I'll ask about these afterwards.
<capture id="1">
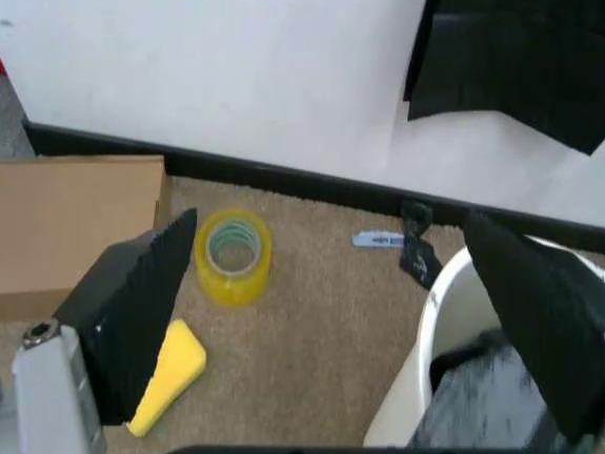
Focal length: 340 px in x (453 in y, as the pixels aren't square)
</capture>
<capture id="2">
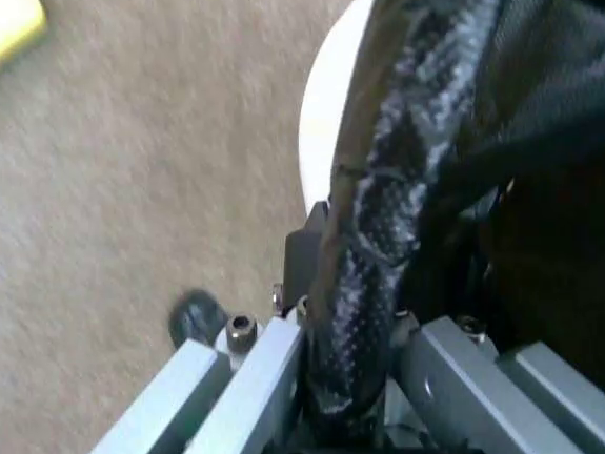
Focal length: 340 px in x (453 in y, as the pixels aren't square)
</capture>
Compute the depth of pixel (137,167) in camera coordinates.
37.6 centimetres.

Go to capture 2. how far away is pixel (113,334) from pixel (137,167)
13.9 centimetres.

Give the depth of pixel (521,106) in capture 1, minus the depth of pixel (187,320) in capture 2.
11.0 centimetres.

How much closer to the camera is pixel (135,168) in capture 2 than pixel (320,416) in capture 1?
11.2 centimetres.

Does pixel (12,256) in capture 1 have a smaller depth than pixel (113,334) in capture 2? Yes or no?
No.

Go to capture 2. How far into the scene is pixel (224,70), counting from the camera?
41.8 centimetres.

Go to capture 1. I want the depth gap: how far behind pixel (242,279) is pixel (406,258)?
11.6 centimetres.

